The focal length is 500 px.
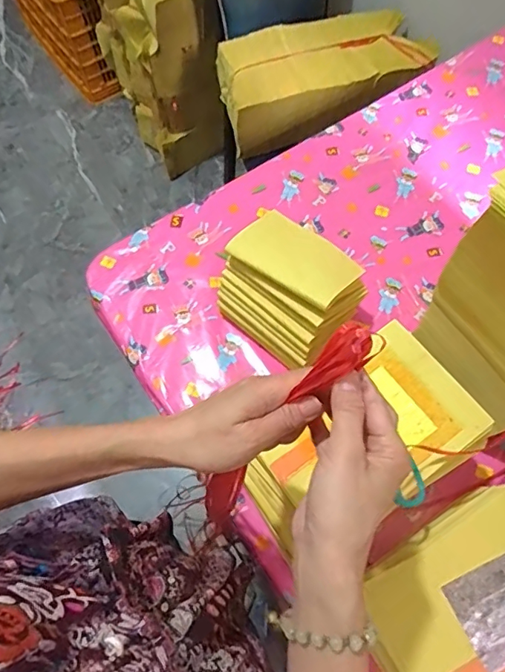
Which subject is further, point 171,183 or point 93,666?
point 171,183

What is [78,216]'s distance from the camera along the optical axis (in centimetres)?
168.6

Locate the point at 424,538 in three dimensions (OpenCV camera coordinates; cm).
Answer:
(20.3, 23.9, 59.2)

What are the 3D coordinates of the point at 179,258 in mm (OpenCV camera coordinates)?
(-112, -119, 772)

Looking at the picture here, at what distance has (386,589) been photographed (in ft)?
1.792

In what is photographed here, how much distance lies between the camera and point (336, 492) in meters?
0.301

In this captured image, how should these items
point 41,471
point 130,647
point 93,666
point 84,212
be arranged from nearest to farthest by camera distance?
1. point 93,666
2. point 130,647
3. point 41,471
4. point 84,212

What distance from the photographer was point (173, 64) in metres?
1.387

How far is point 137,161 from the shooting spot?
1.748 meters

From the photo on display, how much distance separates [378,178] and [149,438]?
0.652m

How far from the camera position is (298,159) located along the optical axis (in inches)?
32.98

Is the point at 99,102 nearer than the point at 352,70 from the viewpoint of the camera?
No

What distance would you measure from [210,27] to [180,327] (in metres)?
0.971

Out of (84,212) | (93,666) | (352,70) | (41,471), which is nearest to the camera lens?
(93,666)

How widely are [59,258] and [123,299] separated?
99.8 centimetres

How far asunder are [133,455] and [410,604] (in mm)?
375

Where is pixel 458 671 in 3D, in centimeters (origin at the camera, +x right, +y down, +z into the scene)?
(21.2, 34.6, 51.6)

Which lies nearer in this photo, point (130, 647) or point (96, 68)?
point (130, 647)

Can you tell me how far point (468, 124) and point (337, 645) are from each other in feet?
2.835

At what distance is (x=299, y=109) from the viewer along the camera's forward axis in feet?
3.730

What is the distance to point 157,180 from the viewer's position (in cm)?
172.1

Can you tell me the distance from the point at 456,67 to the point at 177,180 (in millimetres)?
1014

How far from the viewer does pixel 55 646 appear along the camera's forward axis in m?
0.250
